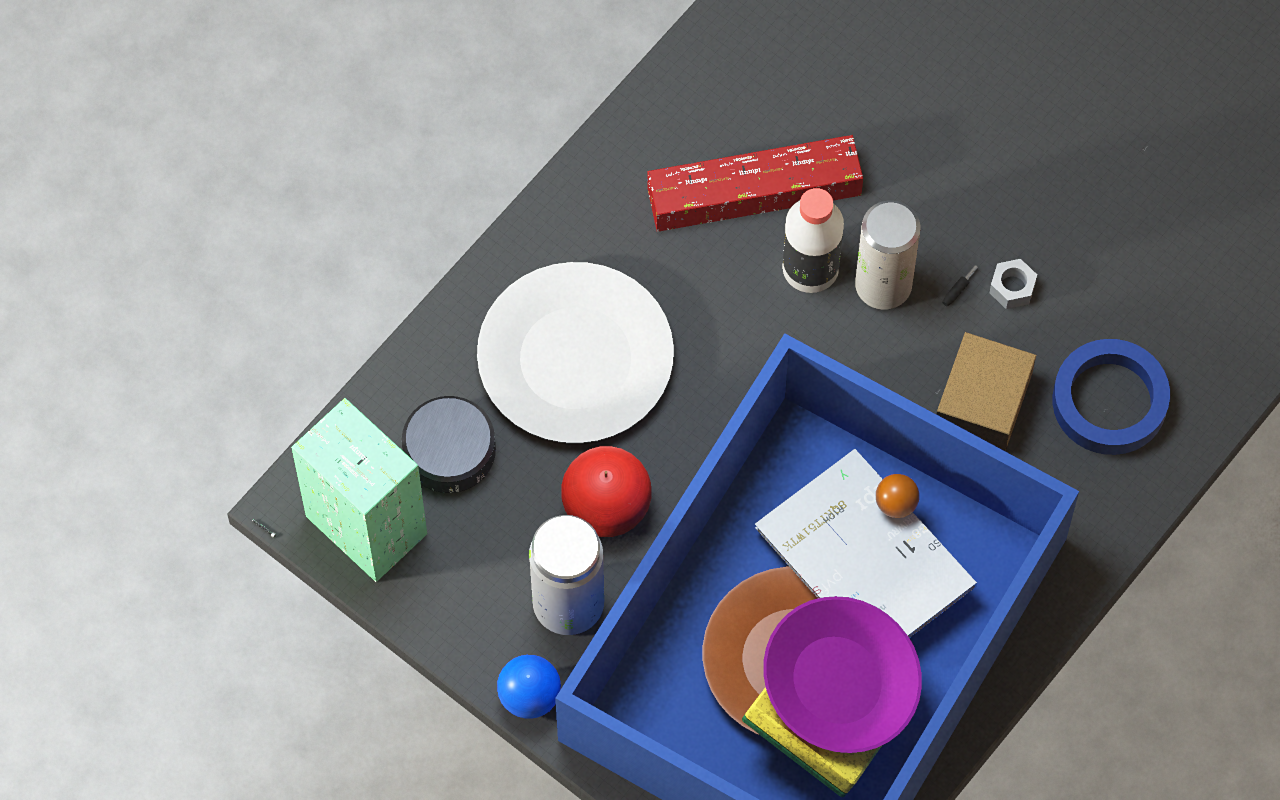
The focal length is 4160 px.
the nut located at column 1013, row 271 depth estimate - 3.88 metres
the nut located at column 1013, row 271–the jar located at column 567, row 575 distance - 0.56 metres
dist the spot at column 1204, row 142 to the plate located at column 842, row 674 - 0.66 metres
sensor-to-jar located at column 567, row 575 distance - 3.62 metres
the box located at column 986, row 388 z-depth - 3.80 metres
